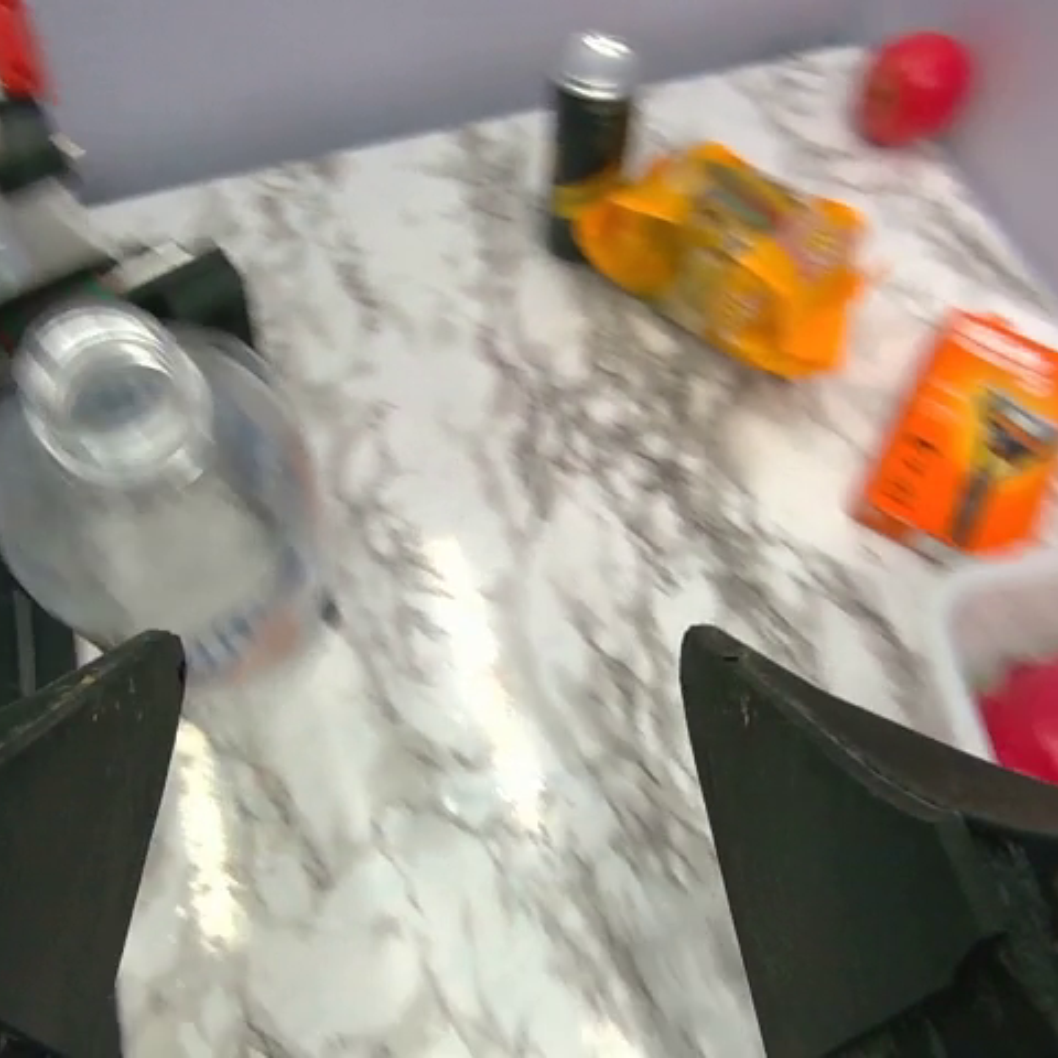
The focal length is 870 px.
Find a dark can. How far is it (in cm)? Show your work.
Location: (594, 87)
Endpoints: (553, 142), (625, 151)
Size in pixels = sqrt((625 - 553)**2 + (151 - 142)**2) = 73 px
True size ~ 4.7 cm
Distance from the camera = focal length * true size / size in pixels = 870 * 4.7 / 73 = 56.0 cm
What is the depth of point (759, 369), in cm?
54.9
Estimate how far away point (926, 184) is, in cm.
67.4
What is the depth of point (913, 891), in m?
0.071
